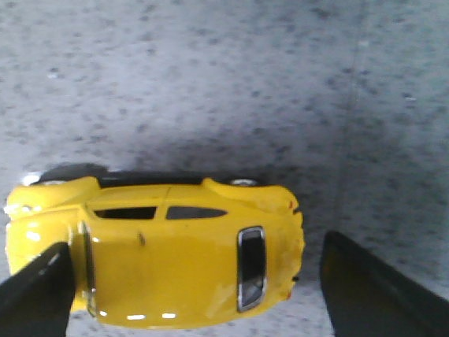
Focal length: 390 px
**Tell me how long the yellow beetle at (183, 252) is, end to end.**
9.3 centimetres

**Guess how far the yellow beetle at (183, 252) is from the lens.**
11.1 centimetres

